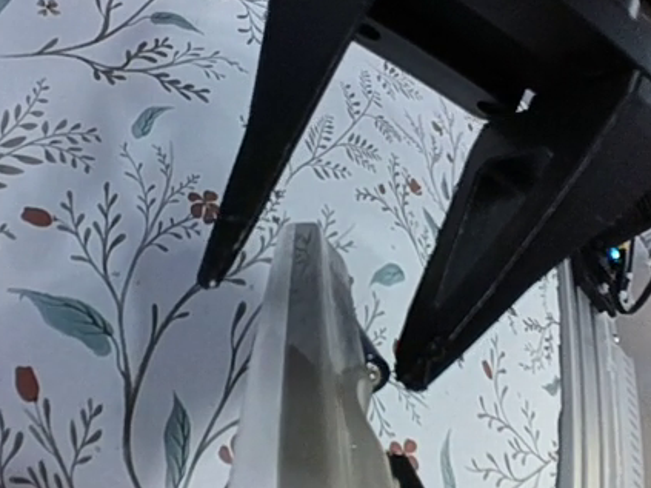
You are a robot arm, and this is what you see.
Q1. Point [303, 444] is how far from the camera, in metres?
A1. About 0.062 m from the camera.

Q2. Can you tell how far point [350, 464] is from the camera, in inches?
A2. Approximately 2.5 in.

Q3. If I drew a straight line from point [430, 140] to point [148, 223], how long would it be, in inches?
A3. About 8.6 in.

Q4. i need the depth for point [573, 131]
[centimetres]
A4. Around 9.7 cm.

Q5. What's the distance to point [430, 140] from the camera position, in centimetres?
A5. About 33.4 cm.

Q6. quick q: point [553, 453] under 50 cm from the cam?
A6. yes

